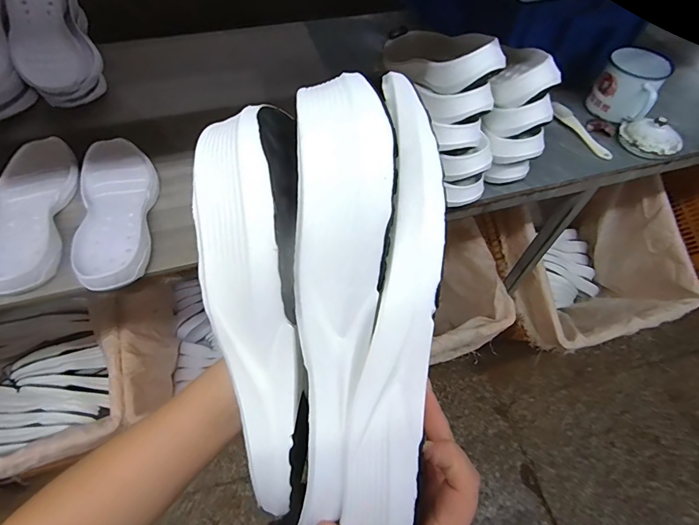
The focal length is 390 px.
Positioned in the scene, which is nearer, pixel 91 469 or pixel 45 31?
pixel 91 469

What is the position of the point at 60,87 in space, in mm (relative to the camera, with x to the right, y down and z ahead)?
(-499, -301, 675)

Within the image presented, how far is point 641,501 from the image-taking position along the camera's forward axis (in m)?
1.210

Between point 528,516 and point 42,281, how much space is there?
4.499 feet

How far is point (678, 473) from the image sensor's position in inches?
49.46

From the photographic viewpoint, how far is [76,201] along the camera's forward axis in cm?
61.0

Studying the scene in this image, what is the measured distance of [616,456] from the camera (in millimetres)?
1281

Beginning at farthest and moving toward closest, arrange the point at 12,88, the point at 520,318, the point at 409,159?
1. the point at 520,318
2. the point at 12,88
3. the point at 409,159

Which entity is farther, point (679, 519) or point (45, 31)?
point (679, 519)

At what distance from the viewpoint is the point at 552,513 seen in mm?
1208

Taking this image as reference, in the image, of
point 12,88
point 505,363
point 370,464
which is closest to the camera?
point 370,464

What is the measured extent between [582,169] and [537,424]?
1.018m

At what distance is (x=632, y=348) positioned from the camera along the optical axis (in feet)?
4.864

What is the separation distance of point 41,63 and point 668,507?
1.956 meters

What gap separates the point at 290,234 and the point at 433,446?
0.150m

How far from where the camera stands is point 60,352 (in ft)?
3.475

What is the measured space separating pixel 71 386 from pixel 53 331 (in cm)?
16.4

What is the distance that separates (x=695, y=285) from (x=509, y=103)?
0.917 metres

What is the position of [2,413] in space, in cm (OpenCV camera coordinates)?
(-89.3, 38.7, 100.7)

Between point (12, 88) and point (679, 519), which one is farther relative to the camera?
point (679, 519)

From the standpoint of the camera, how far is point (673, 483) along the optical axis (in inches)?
48.59

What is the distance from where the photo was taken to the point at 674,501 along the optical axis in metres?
1.214

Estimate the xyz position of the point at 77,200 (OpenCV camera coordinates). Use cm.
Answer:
(-42.4, -9.7, 61.0)
